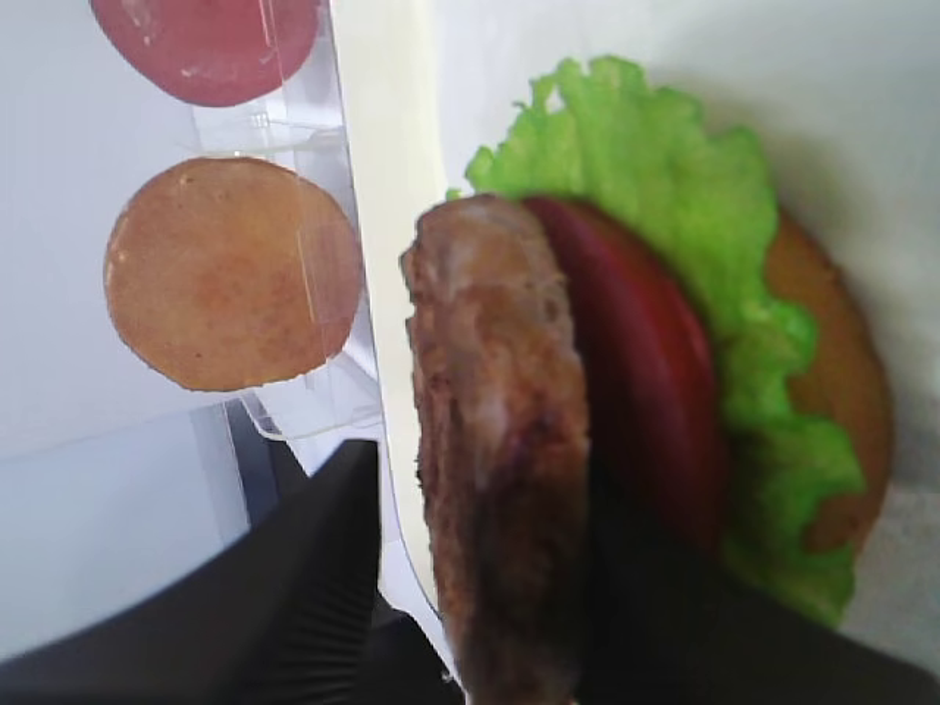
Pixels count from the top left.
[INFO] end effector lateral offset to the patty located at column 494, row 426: Right: 3 mm
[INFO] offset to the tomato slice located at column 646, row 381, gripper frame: Right: 25 mm, then up: 24 mm, then back: 13 mm
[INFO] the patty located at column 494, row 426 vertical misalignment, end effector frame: Up: 24 mm
